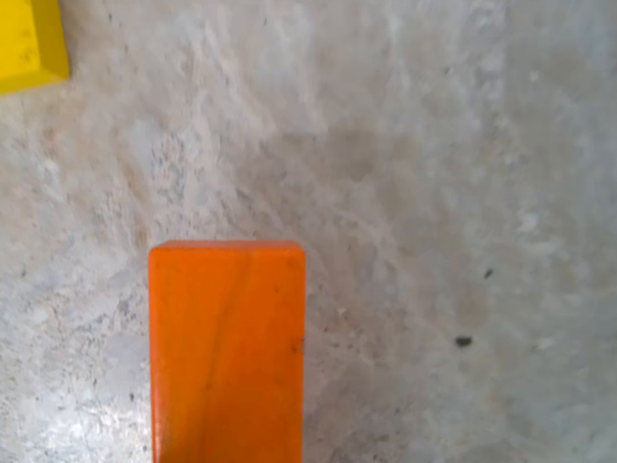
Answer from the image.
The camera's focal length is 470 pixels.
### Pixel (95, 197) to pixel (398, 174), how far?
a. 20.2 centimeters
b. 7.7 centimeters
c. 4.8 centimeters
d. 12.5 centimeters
b.

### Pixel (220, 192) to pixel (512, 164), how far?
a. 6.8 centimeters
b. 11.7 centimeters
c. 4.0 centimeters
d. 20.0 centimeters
a.

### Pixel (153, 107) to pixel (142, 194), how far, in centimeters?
2.1 centimeters

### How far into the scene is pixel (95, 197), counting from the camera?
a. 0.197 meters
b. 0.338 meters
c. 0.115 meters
c.

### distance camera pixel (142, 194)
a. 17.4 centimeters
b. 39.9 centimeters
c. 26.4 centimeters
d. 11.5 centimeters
d.

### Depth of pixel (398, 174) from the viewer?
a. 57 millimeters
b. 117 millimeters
b.

